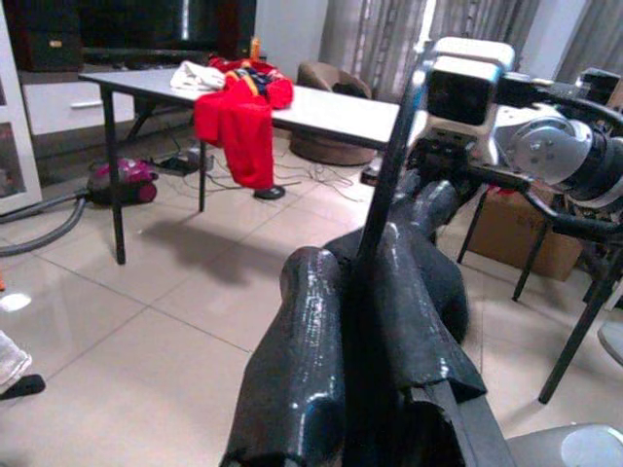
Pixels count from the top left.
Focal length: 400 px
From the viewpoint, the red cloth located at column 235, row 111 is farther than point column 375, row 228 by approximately 95.1 cm.
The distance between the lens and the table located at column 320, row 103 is 123.3 cm.
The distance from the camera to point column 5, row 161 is 140.5 cm.
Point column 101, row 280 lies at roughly 127.7 cm from the camera.
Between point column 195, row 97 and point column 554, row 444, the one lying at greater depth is point column 195, row 97.
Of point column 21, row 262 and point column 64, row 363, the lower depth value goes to point column 64, row 363.
